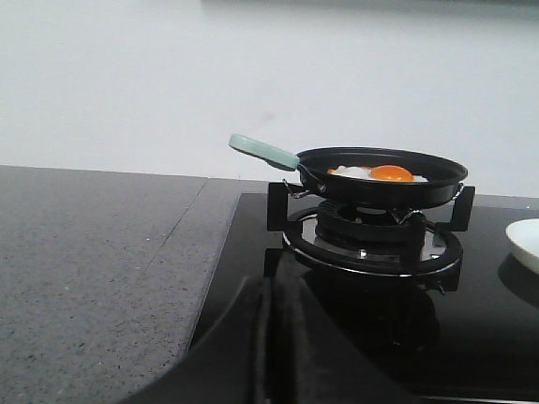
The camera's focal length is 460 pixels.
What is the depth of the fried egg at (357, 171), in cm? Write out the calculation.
Physical span: about 8.4 cm
Edge pixels: (327, 170), (412, 174)
Span in pixels = sqrt((412 - 327)^2 + (174 - 170)^2) = 85 px
Depth = focal length * physical span / span in pixels = 460 * 8.4 / 85 = 45.5 cm
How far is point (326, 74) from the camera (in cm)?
69.7
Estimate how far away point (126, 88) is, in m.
0.704
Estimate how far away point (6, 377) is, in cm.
26.1
